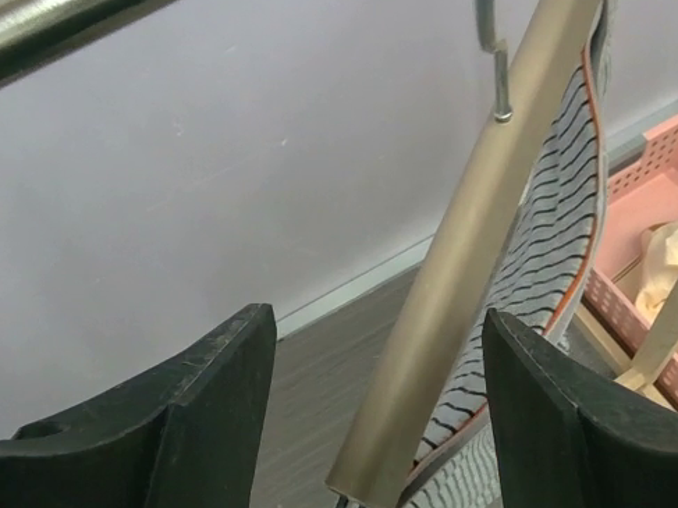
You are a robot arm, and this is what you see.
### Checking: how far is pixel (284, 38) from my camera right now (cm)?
I'd estimate 43.2 cm.

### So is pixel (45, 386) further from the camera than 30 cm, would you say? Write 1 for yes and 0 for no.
1

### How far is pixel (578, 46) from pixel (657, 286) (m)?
Roughly 0.444 m.

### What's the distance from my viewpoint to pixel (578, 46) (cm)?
About 15.6 cm.

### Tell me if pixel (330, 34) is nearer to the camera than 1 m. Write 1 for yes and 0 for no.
1

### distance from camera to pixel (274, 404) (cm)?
The camera is 63.5 cm from pixel (274, 404).

